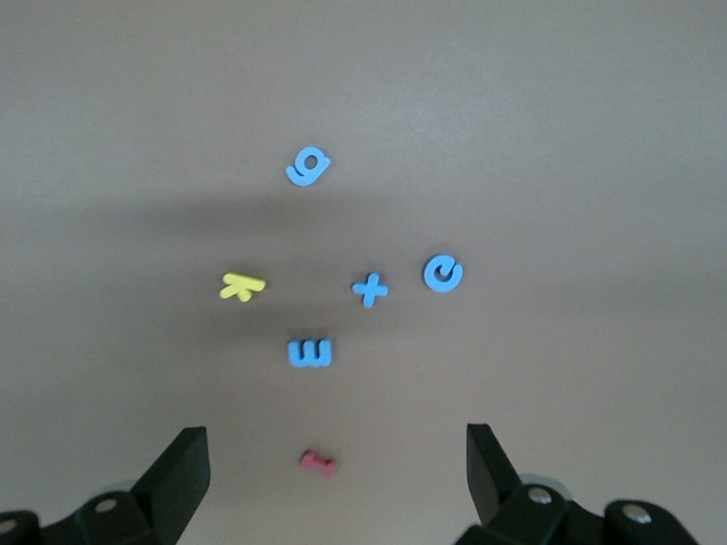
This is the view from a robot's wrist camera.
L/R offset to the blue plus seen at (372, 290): 0.018m to the right
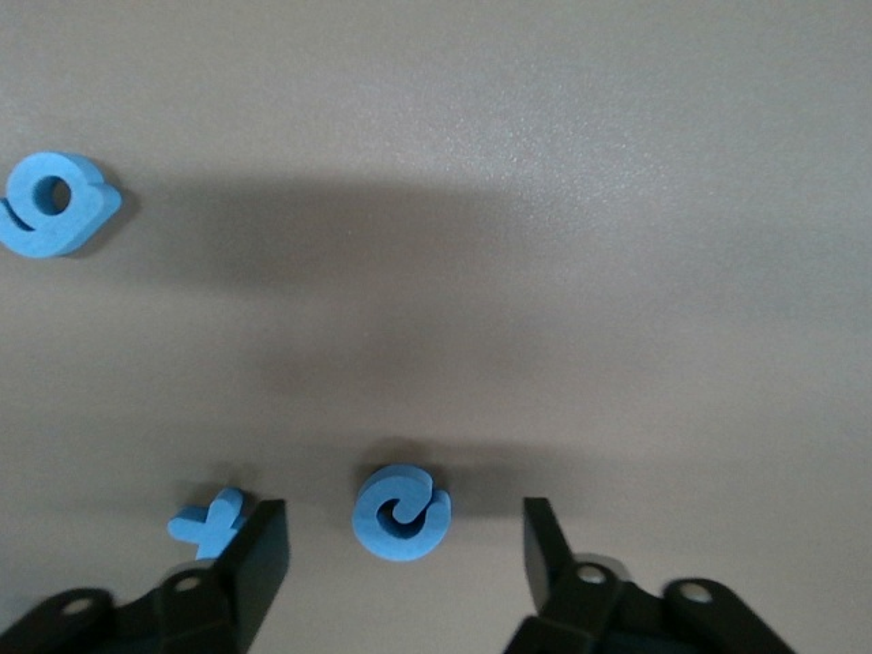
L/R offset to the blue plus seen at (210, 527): 0.065m to the left
